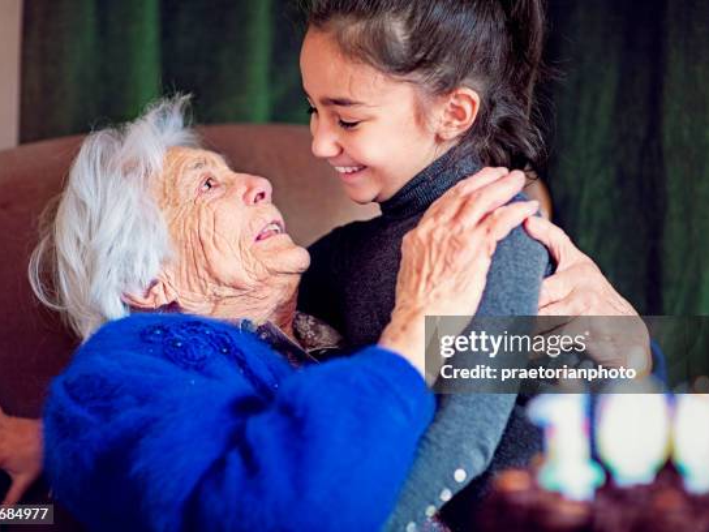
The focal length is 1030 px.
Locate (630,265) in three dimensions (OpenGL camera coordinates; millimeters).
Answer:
(511, 1, -1909)

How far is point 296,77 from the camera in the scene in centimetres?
205

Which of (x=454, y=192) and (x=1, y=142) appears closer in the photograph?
(x=454, y=192)

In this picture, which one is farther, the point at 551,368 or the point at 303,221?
the point at 303,221

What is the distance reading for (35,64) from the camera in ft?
6.67

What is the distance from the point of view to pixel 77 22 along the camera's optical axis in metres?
2.02

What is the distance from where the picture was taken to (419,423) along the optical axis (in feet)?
3.57

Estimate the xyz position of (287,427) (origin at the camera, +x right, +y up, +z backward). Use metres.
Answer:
(-0.07, -0.17, -1.07)

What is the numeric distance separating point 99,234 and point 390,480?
55cm

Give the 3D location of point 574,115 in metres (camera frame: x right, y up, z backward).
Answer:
(0.41, 0.28, -1.90)

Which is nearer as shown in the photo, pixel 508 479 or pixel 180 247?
pixel 508 479

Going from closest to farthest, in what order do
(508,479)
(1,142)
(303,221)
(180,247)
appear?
(508,479), (180,247), (303,221), (1,142)

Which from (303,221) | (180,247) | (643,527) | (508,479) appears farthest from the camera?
(303,221)

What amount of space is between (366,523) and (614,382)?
40 cm

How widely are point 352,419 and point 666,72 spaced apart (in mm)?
1070

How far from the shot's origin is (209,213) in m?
1.39

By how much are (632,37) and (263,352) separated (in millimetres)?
995

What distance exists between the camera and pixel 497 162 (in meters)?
1.40

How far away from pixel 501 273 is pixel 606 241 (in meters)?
0.80

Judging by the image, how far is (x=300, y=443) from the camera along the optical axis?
105 centimetres

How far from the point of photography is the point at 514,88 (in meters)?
1.39

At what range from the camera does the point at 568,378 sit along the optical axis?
128 centimetres

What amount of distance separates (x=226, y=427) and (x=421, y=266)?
0.28m
